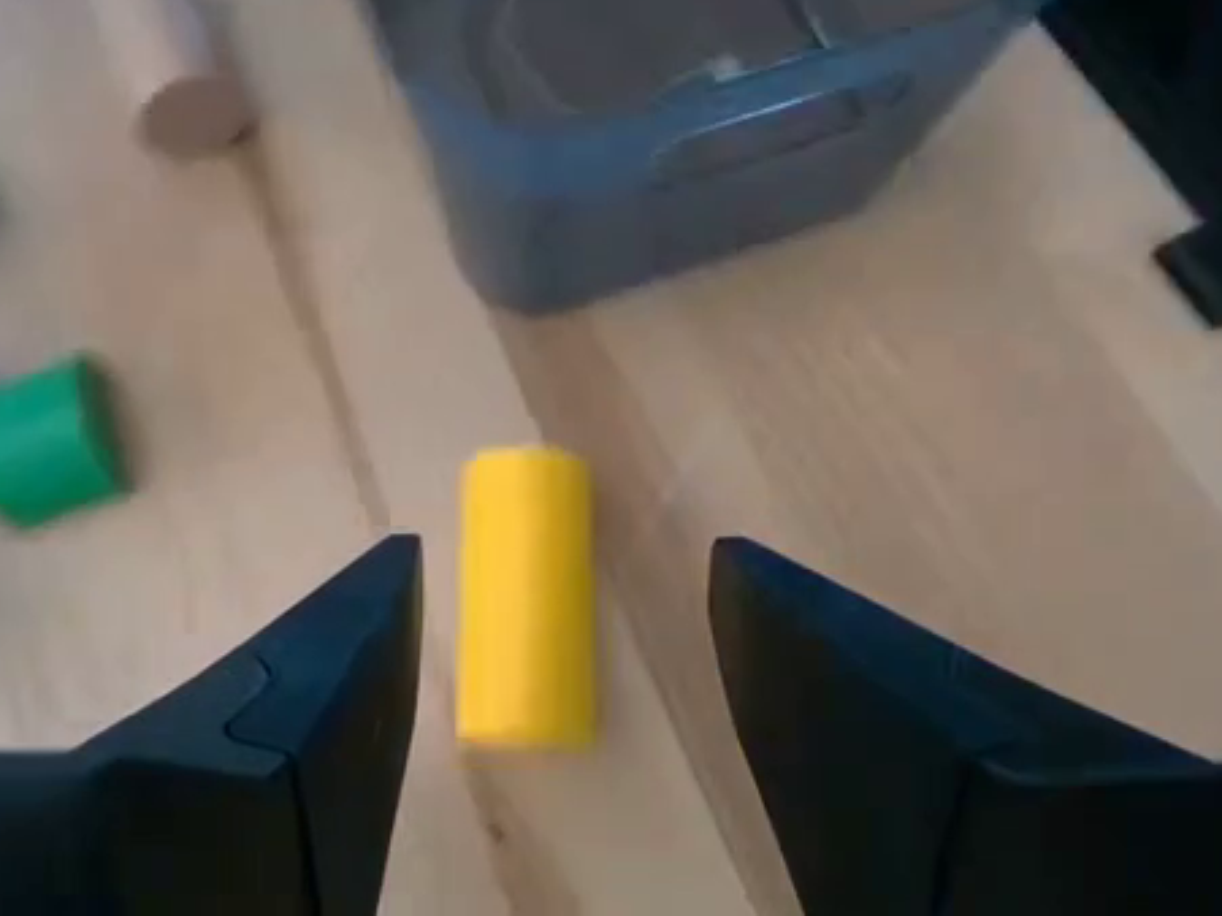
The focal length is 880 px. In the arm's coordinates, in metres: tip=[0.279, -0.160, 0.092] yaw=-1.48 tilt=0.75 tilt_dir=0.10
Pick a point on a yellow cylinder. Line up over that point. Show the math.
Yellow cylinder: pixel (521, 594)
Going straight down, the gripper lands at: (539, 674)
Offset right in the picture ≈ -0.004 m
Offset up in the picture ≈ 0.015 m
Picture right, in the arm's axes = (cos(yaw), sin(yaw)) = (cos(-1.48), sin(-1.48)) = (0.091, -0.996)
Picture up, in the arm's axes = (-sin(yaw), cos(yaw)) = (0.996, 0.091)
Move = offset right × picture right + offset up × picture up = -0.004 × (0.091, -0.996) + 0.015 × (0.996, 0.091) = (0.015, 0.005) m
Goal = tip + move = (0.279, -0.160) + (0.015, 0.005) = (0.294, -0.155) m
Distance to move = √(0.015² + 0.005²) = 0.016 m
Lined up already (within 0.02 m)? 0.016 < 0.02, so yes
